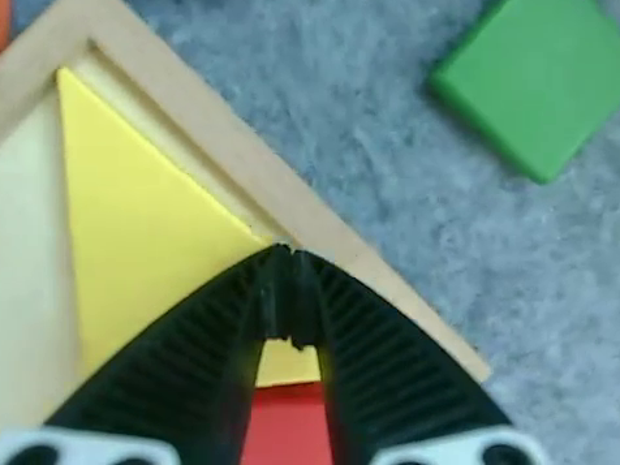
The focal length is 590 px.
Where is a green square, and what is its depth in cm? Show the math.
Location: (542, 84)
Edge pixels: (480, 135), (599, 8)
Apparent size = √((599 - 480)² + (135 - 8)²) = 174 px
Physical size ≈ 3.6 cm
Depth = focal length × physical size / apparent size = 590 × 3.6 / 174 = 12.2 cm
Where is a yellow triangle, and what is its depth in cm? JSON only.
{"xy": [146, 218], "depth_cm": 11.7}
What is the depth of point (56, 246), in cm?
12.4
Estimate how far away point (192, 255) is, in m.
0.12
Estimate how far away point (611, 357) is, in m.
0.14
